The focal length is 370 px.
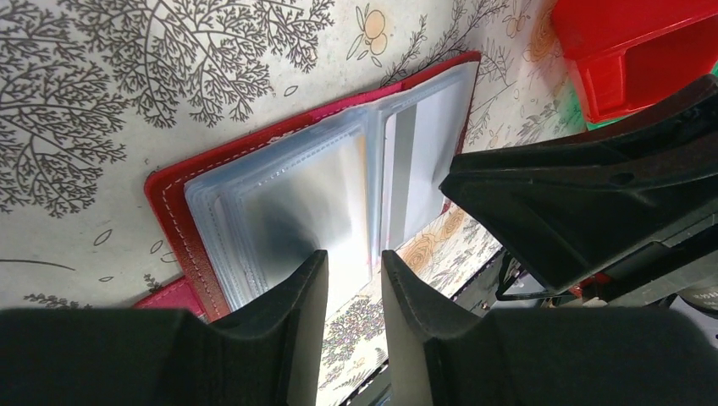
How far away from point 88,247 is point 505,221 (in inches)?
6.81

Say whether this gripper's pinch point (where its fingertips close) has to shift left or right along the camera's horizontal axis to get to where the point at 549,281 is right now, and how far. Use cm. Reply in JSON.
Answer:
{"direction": "right", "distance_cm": 9.5}

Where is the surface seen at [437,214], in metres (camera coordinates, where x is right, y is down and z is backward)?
(0.047, 0.005, -0.222)

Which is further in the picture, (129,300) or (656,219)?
(656,219)

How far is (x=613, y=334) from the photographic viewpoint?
0.03m

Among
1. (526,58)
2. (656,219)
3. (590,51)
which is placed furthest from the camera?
(526,58)

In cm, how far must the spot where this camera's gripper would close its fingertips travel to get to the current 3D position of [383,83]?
7.0

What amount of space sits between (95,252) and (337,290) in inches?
4.09

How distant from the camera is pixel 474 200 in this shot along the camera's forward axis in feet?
0.62

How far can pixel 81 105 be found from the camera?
8.4 centimetres

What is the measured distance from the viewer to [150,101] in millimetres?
93

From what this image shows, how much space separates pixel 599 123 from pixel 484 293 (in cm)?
22.1

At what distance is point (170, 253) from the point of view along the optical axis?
0.388 feet

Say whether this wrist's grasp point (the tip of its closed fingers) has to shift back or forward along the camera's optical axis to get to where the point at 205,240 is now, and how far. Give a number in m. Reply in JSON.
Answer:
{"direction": "back", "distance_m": 0.032}

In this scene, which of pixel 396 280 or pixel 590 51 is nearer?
pixel 396 280

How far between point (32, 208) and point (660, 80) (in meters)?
0.36

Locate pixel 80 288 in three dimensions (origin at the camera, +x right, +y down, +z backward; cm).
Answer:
(-8.1, 2.3, -10.4)

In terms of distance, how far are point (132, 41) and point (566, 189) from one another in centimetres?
16.8

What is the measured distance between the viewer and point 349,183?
0.14m

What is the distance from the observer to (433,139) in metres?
0.18

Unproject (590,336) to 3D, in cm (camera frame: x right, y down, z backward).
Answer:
(2.1, 1.2, -3.2)

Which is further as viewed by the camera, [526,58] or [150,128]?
[526,58]

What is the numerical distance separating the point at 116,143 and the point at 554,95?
30.2cm

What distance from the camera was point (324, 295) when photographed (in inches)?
5.16

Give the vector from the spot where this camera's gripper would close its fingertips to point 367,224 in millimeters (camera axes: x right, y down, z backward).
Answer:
(5, -11, -19)

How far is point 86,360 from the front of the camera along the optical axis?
3.1cm

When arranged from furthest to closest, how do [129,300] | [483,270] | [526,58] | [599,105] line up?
[483,270]
[599,105]
[526,58]
[129,300]
